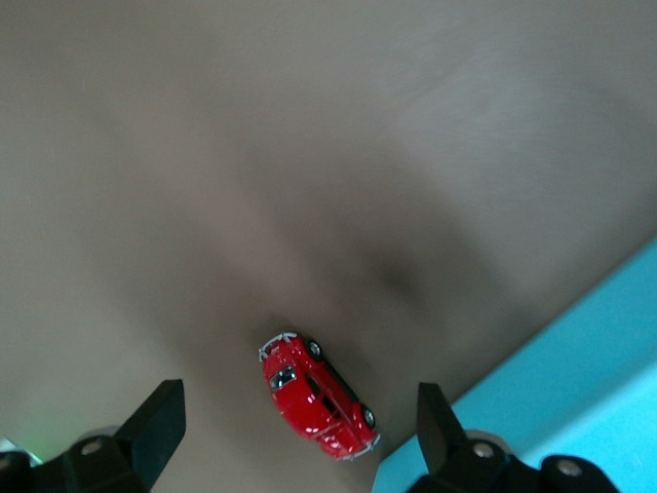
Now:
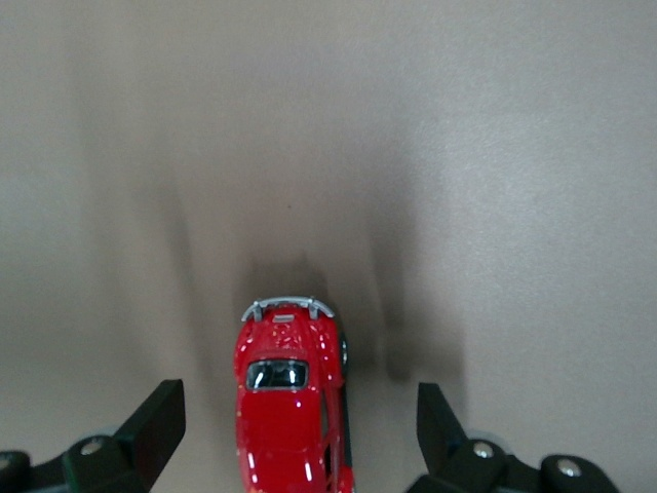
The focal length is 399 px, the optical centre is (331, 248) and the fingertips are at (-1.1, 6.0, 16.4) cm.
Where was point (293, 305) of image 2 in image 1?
[276, 341]
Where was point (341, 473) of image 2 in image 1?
[349, 406]
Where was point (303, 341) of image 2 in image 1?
[287, 356]
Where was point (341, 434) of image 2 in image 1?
[333, 386]
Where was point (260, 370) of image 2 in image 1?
[278, 379]
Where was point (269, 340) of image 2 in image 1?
[271, 364]
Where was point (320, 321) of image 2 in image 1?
[291, 342]
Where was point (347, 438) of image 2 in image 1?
[343, 383]
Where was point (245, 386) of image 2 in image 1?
[274, 388]
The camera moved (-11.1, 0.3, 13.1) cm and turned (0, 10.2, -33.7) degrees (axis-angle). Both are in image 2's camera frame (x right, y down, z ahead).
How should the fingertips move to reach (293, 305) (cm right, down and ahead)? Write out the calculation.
In image 1: (276, 341)
Lens distortion: small
Without the rotation = (276, 341) rotated by (0, -10.2, 33.7) degrees = (159, 276)
Parallax in x = 159 - 293 = -134 px
Pixels from centre = 159 - 331 = -172 px
Depth = (focal length * move right - pixels from centre * move ahead) / parallax = (399 * (-11.1) - (-172) * 13.1) / (-134) = (-4428.9 - (-2253.2)) / (-134) = -2175.7 / (-134) = 16.2 cm
Right of the camera = (x - centre x) * depth / focal length = (293 - 331) * 16.2 / 399 = -1.5 cm
Down from the camera = (y - centre y) * depth / focal length = (305 - 248) * 16.2 / 399 = 2.3 cm
Offset = (right, down, depth) - fingertips = (-1.5, 2.3, 16.2) - (-1.1, 6.0, 16.4) = (-0.4, -3.7, -0.2) cm
Would closing now pinch that exact spot? no
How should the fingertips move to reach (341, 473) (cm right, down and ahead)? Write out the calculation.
In image 1: (349, 406)
Lens distortion: small
Without the rotation = (349, 406) rotated by (0, -10.2, 33.7) degrees = (188, 373)
Parallax in x = 188 - 341 = -153 px
Pixels from centre = 188 - 331 = -143 px
Depth = (focal length * move right - pixels from centre * move ahead) / parallax = (399 * (-11.1) - (-143) * 13.1) / (-153) = (-4428.9 - (-1873.3)) / (-153) = -2555.6 / (-153) = 16.7 cm
Right of the camera: about 0.4 cm
Down from the camera: about 9.6 cm
Offset = (right, down, depth) - fingertips = (0.4, 9.6, 16.7) - (-1.1, 6.0, 16.4) = (1.5, 3.6, 0.3) cm
Would closing now pinch that exact spot? no
